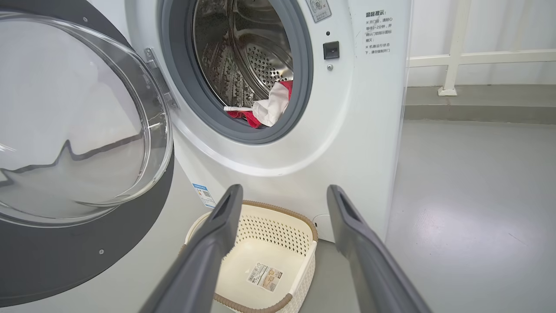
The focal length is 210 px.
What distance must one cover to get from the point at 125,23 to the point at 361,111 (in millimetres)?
481

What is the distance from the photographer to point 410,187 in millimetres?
634

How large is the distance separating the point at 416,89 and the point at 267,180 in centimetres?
88.5

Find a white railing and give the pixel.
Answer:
[456,56]

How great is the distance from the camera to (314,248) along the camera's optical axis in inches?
15.43

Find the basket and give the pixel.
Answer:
(278, 210)

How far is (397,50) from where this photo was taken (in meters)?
0.247

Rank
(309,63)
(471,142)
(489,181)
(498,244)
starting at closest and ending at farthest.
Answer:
(309,63) < (498,244) < (489,181) < (471,142)

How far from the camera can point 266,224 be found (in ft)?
1.874

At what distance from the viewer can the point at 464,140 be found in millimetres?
739

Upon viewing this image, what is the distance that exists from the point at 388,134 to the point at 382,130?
11mm

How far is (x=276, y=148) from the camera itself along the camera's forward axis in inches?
18.05

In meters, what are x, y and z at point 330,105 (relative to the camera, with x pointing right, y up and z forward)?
(0.089, 0.079, 0.344)

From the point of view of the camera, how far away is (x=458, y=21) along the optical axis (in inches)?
29.15

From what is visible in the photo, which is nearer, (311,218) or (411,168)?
(311,218)

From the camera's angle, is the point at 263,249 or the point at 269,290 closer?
the point at 269,290

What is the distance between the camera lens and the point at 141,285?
0.576 metres

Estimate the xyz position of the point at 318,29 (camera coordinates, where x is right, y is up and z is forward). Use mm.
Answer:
(59, 171, 290)

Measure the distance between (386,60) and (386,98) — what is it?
4.9 cm
